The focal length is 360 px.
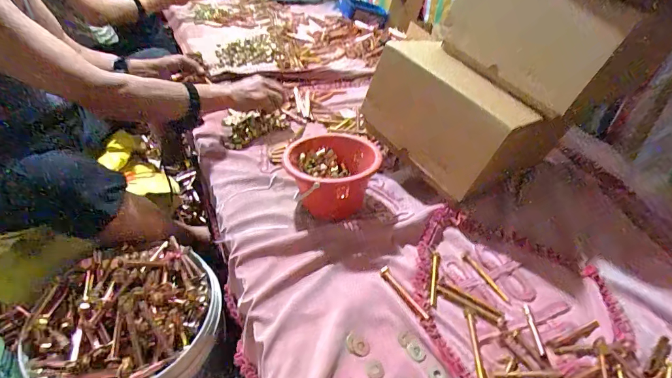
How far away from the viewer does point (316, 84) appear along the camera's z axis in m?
1.081

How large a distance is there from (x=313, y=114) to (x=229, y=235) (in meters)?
0.444

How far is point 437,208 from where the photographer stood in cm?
69.2

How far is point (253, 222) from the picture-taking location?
669mm

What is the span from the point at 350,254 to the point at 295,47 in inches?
36.36

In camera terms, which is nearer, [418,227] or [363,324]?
[363,324]

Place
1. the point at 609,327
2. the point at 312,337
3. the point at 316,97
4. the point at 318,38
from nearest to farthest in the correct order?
the point at 312,337 < the point at 609,327 < the point at 316,97 < the point at 318,38

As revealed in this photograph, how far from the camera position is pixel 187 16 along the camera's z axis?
149.7 cm

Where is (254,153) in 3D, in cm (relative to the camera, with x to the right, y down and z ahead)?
(-18.2, -8.0, 81.2)

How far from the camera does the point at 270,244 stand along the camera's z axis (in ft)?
2.029

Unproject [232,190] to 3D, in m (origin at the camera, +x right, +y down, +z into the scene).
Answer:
(-0.209, 0.003, 0.734)

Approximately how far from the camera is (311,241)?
2.030 ft

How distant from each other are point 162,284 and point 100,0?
1.192m

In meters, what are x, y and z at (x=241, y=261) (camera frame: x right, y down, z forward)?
(-0.156, 0.120, 0.601)

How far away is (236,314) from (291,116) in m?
0.532

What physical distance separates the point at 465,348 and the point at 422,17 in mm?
1435

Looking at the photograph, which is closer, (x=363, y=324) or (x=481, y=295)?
(x=363, y=324)

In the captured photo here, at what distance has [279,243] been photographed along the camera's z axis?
61.8 cm

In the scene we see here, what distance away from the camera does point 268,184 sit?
0.743 metres

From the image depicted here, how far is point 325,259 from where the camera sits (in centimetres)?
60.7

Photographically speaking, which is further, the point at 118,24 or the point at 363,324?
the point at 118,24

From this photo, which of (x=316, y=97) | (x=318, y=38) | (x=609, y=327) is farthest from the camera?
(x=318, y=38)

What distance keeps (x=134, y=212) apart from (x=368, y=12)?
1.237 m
